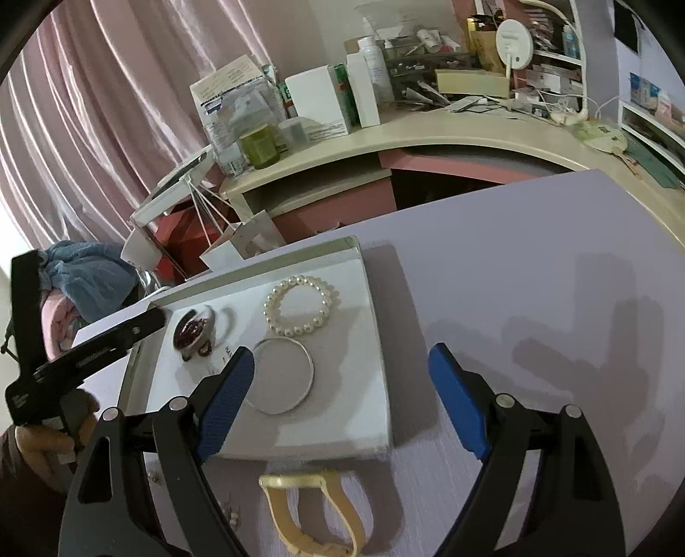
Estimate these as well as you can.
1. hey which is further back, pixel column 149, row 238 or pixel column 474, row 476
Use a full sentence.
From the camera's viewpoint, the farther of pixel column 149, row 238 and pixel column 474, row 476 is pixel column 149, row 238.
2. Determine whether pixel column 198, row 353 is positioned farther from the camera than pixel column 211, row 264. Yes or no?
no
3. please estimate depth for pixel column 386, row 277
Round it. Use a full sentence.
Pixel column 386, row 277 lies at roughly 24 centimeters from the camera.
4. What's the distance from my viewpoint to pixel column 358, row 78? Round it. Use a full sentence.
By my estimate, pixel column 358, row 78 is 49 centimeters from the camera.
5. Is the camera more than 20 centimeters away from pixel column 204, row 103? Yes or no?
yes
